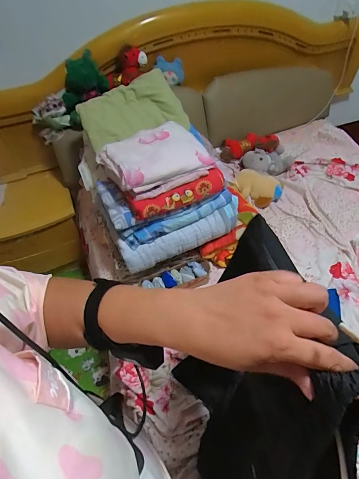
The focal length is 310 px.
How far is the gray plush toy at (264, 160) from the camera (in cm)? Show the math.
Opposite edges: (241, 166), (293, 158)
True size ≈ 28.9 cm
Size in pixels = sqrt((293 - 241)^2 + (166 - 158)^2) = 53 px
Depth = focal length * true size / size in pixels = 310 * 28.9 / 53 = 169.0 cm
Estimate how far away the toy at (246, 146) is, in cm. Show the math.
Opposite edges: (219, 153), (279, 139)
True size ≈ 34.6 cm
Size in pixels = sqrt((279 - 219)^2 + (153 - 139)^2) = 62 px
Depth = focal length * true size / size in pixels = 310 * 34.6 / 62 = 173.0 cm
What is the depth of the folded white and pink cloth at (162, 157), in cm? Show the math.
Opposite edges: (106, 174), (200, 142)
True size ≈ 33.1 cm
Size in pixels = sqrt((200 - 106)^2 + (174 - 142)^2) = 99 px
Depth = focal length * true size / size in pixels = 310 * 33.1 / 99 = 103.6 cm
